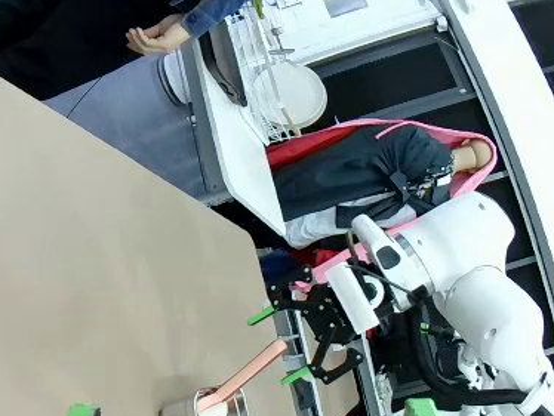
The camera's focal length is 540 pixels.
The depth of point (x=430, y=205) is 208 cm.
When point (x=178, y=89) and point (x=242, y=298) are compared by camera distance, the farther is point (x=178, y=89).
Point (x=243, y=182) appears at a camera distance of 148 cm.
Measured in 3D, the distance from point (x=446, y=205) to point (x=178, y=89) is 308 cm.
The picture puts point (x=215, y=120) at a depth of 136 cm.
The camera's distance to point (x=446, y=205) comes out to 65 cm.
